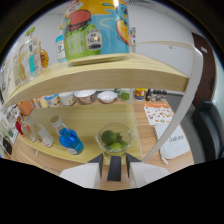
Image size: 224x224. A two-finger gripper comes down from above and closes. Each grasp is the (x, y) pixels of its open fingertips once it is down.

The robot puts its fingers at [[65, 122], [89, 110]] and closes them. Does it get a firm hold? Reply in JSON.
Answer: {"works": false, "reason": "finger_hits_object"}

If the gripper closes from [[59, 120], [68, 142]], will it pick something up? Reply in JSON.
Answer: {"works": true}

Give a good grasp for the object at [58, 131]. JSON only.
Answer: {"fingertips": [[58, 141], [69, 121]]}

